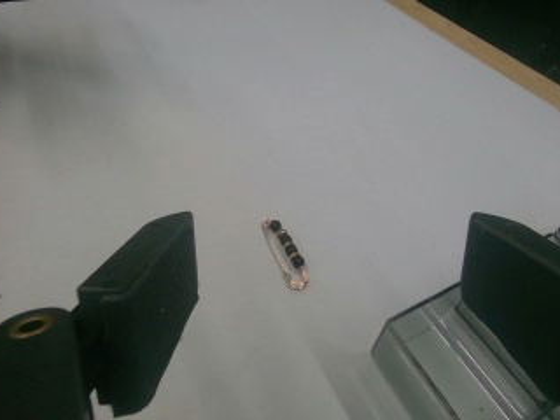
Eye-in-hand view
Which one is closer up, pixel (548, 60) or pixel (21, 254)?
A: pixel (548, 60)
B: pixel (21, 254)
B
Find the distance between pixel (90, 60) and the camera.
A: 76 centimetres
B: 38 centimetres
B
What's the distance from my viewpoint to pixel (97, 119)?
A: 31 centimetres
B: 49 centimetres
A
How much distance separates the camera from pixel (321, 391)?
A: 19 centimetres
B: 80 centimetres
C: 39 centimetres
A
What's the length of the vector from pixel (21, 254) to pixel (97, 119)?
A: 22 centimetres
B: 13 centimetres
B
